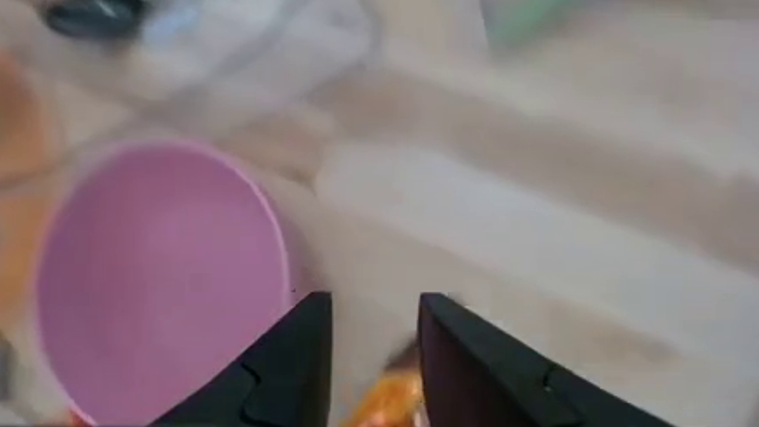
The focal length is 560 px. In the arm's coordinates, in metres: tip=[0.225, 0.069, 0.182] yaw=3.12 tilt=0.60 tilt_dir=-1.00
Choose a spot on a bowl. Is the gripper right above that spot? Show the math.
Bowl: pixel (165, 275)
Spot straight below the gripper: (477, 299)
Error right in the image ≈ -0.179 m
Error up in the image ≈ 0.013 m
Image right, in the arm's axes = (cos(yaw), sin(yaw)) = (cos(3.12), sin(3.12)) = (-1.000, 0.022)
Image up, in the arm's axes = (-sin(yaw), cos(yaw)) = (-0.022, -1.000)
Move = error right × image right + error up × image up = -0.179 × (-1.000, 0.022) + 0.013 × (-0.022, -1.000) = (0.179, -0.017) m
Target = tip + move = (0.225, 0.069) + (0.179, -0.017) = (0.404, 0.052) m
Distance to move = √(0.179² + (-0.017)²) = 0.180 m
Lined up (within 0.02 m)? 0.180 ≥ 0.02, so no
